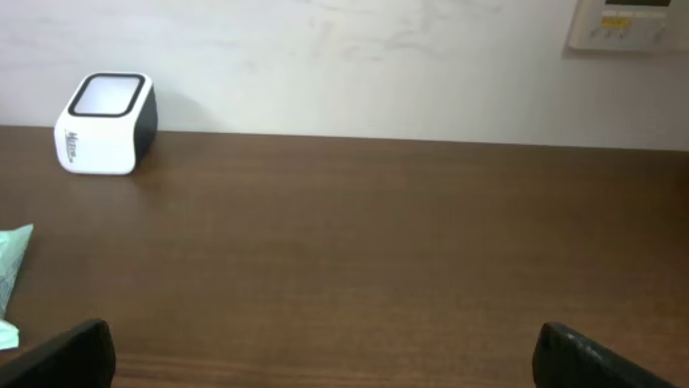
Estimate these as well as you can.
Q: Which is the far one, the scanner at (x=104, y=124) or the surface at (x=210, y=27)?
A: surface at (x=210, y=27)
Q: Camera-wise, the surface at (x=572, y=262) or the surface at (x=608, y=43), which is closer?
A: surface at (x=572, y=262)
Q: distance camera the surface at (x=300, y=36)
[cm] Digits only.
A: 56.2
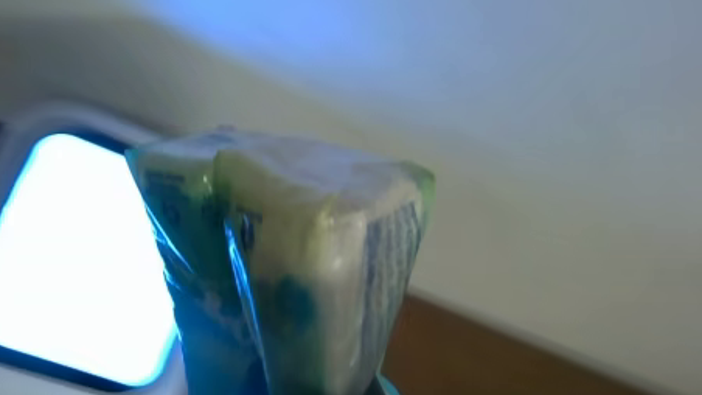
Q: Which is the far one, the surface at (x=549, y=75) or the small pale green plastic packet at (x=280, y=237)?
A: surface at (x=549, y=75)
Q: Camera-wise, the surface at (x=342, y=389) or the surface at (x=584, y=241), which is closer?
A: surface at (x=342, y=389)
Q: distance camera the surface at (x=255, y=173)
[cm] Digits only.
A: 7.4
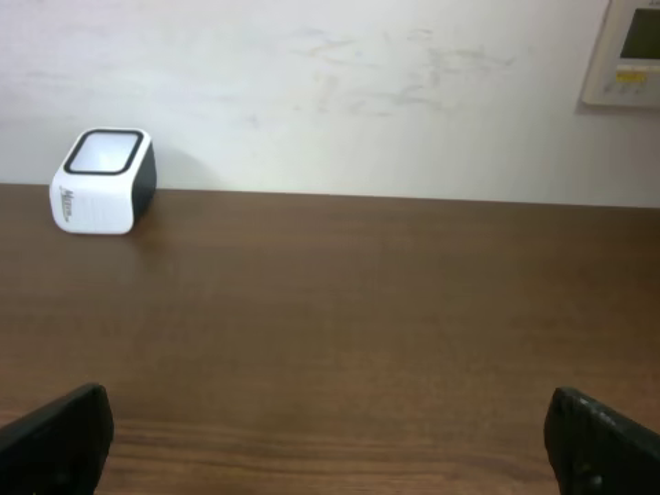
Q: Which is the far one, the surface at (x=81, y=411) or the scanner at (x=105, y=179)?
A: scanner at (x=105, y=179)
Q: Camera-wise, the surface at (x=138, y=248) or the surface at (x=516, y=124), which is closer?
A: surface at (x=138, y=248)
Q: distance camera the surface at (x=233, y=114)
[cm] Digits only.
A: 58.0
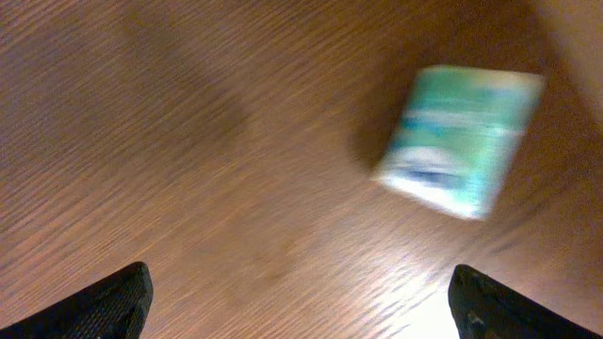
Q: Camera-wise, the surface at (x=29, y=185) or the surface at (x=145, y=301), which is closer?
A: surface at (x=145, y=301)
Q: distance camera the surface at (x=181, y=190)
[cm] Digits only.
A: 18.0
